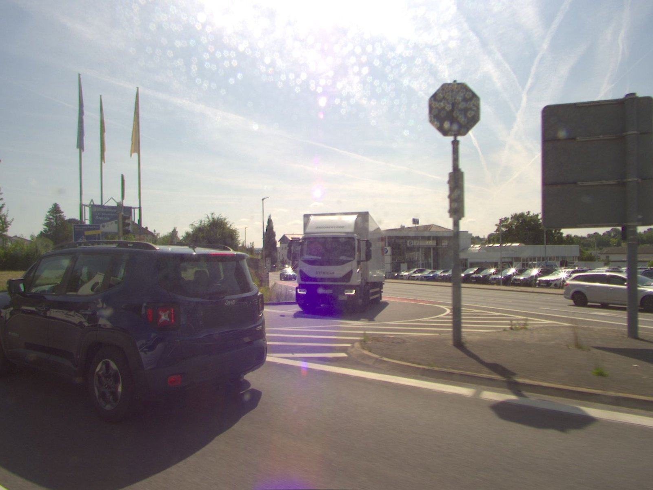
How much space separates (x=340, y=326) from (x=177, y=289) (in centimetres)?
729

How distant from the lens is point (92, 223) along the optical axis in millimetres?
22840

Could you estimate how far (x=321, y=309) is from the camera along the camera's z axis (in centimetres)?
1578

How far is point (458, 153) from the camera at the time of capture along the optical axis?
7197 millimetres

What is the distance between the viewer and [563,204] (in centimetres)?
964

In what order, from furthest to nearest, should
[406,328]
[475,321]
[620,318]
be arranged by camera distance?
[620,318] → [475,321] → [406,328]

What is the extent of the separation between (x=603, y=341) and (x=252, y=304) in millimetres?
8329

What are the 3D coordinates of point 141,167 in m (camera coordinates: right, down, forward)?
(-11.67, -4.70, 24.72)

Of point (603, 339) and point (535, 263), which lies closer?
point (603, 339)

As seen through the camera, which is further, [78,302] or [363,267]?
[363,267]

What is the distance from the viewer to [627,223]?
9.34m

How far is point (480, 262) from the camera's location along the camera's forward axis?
7000cm

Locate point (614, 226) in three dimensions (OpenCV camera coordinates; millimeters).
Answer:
(6500, -393, 9413)

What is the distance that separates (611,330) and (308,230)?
9.19m

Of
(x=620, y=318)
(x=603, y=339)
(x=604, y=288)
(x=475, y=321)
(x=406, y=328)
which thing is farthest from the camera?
(x=604, y=288)

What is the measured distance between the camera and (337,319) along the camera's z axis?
476 inches

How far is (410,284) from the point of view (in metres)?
42.2

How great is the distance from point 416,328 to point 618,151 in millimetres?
6029

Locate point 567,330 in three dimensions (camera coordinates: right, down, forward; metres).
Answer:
(6.19, 2.12, 10.62)

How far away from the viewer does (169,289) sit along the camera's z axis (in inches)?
132

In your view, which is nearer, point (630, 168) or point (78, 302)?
point (78, 302)

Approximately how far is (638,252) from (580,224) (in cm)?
122

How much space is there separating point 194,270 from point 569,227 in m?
9.21
